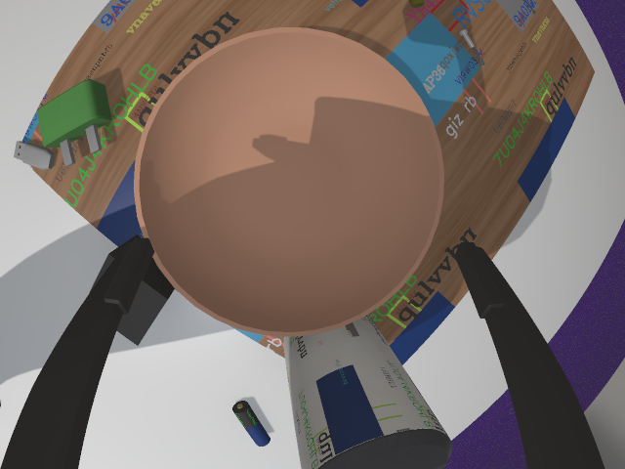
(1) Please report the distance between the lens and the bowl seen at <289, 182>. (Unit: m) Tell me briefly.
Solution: Close to 0.175 metres.
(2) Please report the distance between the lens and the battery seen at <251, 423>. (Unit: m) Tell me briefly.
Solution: Close to 0.207 metres.
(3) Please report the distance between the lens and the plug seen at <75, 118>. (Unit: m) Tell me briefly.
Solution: Close to 0.125 metres.
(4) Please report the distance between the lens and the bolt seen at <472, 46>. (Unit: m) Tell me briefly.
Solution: Close to 0.167 metres.
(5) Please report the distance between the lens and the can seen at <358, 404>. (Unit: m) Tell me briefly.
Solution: Close to 0.107 metres.
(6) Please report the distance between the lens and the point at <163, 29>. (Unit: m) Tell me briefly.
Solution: Close to 0.141 metres.
